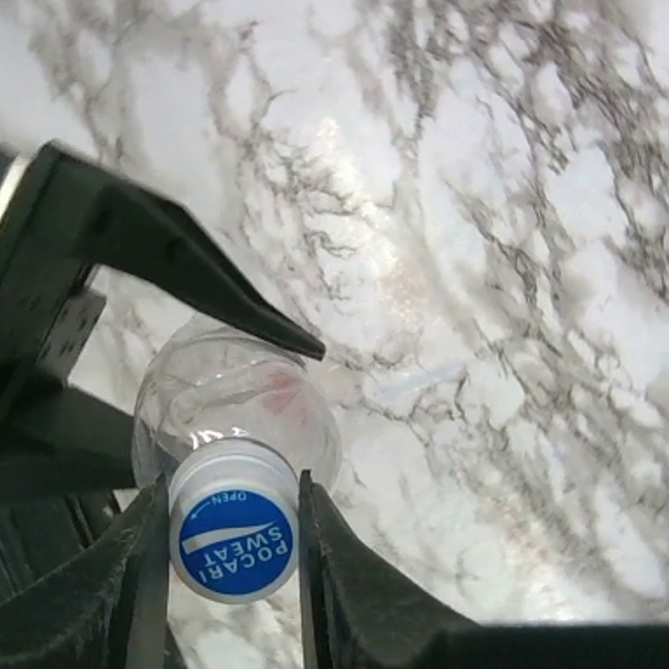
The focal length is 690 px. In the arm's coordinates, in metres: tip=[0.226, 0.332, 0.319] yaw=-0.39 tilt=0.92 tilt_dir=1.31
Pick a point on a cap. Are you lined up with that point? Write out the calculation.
Cap: at (234, 490)
Where the gripper would land if lowered vertically: (236, 496)
Error right in the picture: about 0.003 m
Error up in the picture: about 0.002 m
Picture right, in the arm's axes = (cos(yaw), sin(yaw)) = (cos(-0.39), sin(-0.39)) = (0.925, -0.380)
Picture up, in the arm's axes = (-sin(yaw), cos(yaw)) = (0.380, 0.925)
Move = error right * picture right + error up * picture up = 0.003 * (0.925, -0.380) + 0.002 * (0.380, 0.925) = (0.004, 0.001) m
Goal = tip + move = (0.226, 0.332) + (0.004, 0.001) = (0.230, 0.333) m
Length of the move = sqrt(0.004^2 + 0.001^2) = 0.004 m
Lined up (within 0.02 m)? 0.004 < 0.02, so yes
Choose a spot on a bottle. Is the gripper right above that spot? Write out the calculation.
Bottle: at (234, 420)
Where the gripper would land if lowered vertically: (236, 496)
Error right in the picture: about -0.008 m
Error up in the picture: about 0.016 m
Picture right, in the arm's axes = (cos(yaw), sin(yaw)) = (cos(-0.39), sin(-0.39)) = (0.925, -0.380)
Picture up, in the arm's axes = (-sin(yaw), cos(yaw)) = (0.380, 0.925)
Move = error right * picture right + error up * picture up = -0.008 * (0.925, -0.380) + 0.016 * (0.380, 0.925) = (-0.001, 0.018) m
Goal = tip + move = (0.226, 0.332) + (-0.001, 0.018) = (0.225, 0.350) m
Length of the move = sqrt((-0.001)^2 + 0.018^2) = 0.018 m
Lined up (within 0.02 m)? 0.018 < 0.02, so yes
